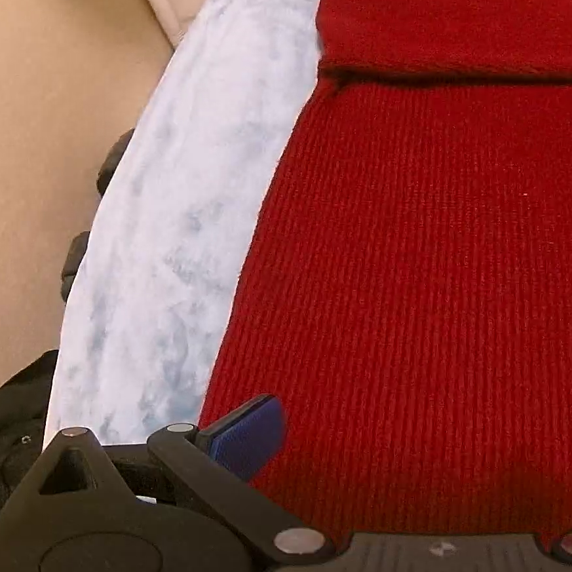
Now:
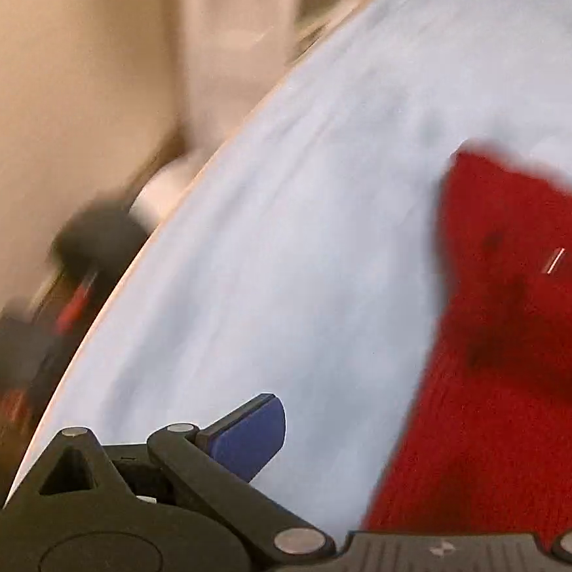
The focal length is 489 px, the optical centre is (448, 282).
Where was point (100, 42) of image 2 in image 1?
[82, 22]
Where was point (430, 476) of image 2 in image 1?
[308, 151]
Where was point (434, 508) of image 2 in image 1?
[311, 169]
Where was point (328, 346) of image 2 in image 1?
[250, 108]
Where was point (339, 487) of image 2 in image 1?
[256, 177]
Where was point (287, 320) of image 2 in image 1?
[225, 105]
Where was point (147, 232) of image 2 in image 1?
hidden
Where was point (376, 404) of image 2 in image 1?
[279, 127]
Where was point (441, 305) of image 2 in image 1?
[323, 63]
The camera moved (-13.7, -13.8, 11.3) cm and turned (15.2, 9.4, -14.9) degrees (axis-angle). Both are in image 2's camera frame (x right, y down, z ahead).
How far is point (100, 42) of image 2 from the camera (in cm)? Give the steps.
Same point in image 1: (82, 22)
Lens distortion: too large to triangulate
Depth by eye ~ 56.3 cm
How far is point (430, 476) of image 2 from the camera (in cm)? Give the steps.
Same point in image 1: (308, 151)
Lens distortion: too large to triangulate
Depth by eye ~ 23.7 cm
